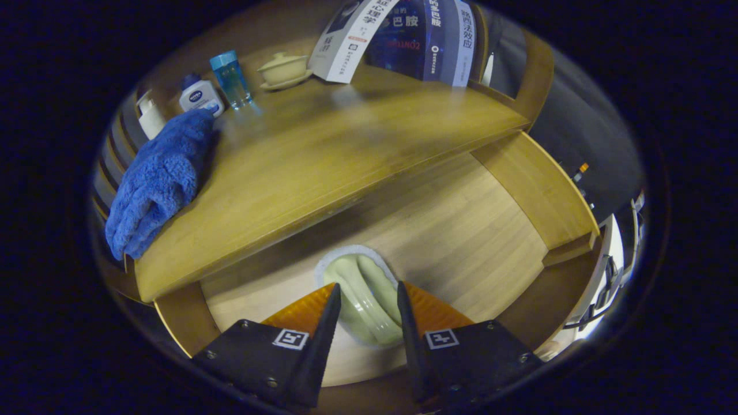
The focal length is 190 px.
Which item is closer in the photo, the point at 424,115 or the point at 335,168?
the point at 335,168

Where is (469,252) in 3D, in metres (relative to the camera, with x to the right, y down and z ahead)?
(0.110, 0.049, 0.192)

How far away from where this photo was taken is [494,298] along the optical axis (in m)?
0.165

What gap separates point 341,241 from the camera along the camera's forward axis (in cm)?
20.5

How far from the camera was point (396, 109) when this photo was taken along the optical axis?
150 mm

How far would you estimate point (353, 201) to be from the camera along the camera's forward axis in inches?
4.33

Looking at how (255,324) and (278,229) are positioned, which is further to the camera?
(278,229)

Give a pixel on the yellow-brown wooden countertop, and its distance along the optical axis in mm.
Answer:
(334, 155), 120 mm

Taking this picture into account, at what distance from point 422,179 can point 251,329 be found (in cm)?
25.3

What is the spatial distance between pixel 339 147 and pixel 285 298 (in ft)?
0.613

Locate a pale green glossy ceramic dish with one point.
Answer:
[363,293]

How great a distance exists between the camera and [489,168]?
241mm

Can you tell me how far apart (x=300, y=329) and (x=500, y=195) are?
0.283m

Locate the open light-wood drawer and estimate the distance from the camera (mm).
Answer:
(461, 230), 205 mm

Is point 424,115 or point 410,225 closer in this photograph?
point 424,115

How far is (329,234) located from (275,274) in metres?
0.086

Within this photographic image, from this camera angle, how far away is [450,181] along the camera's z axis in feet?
0.790

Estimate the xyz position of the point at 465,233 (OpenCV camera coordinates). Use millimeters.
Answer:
(109, 25, 202)

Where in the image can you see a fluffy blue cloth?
(158, 181)

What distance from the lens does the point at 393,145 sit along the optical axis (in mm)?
124

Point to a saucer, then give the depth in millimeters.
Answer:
(286,85), 189 millimeters

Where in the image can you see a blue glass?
(230, 78)

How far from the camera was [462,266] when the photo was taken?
7.32 inches
